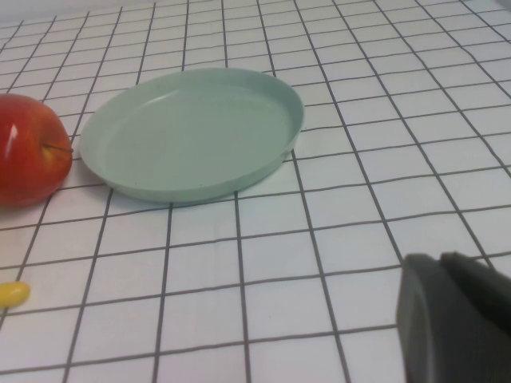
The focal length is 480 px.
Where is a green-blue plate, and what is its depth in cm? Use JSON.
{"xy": [192, 132], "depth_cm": 43.3}
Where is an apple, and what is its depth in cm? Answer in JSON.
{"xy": [28, 152], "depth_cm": 34.3}
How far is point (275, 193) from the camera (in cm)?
36.6
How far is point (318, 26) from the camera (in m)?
0.576
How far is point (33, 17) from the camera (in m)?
0.699
